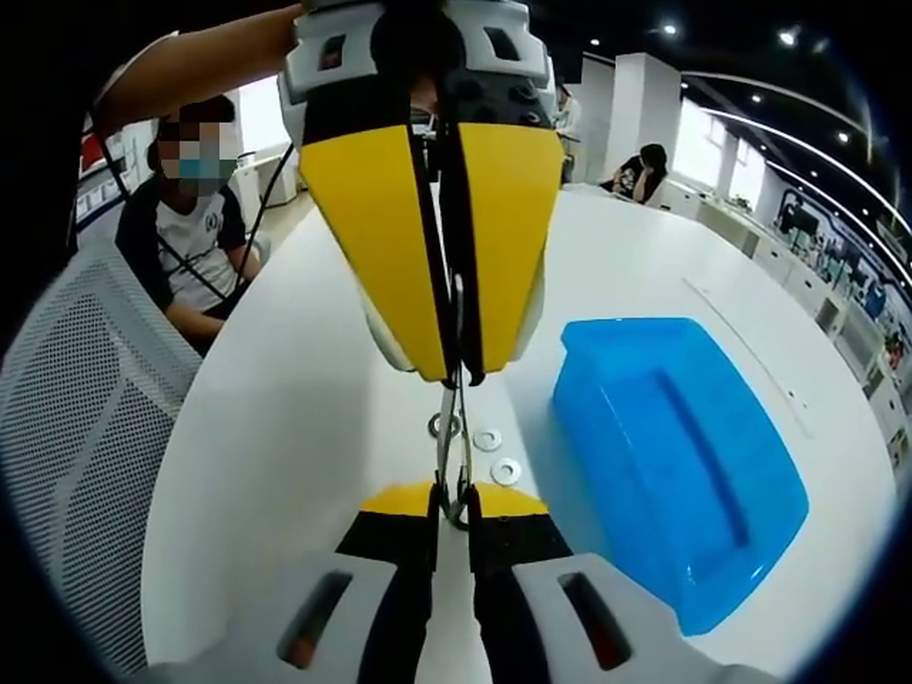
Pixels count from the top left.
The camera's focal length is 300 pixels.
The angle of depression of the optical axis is 42 deg.
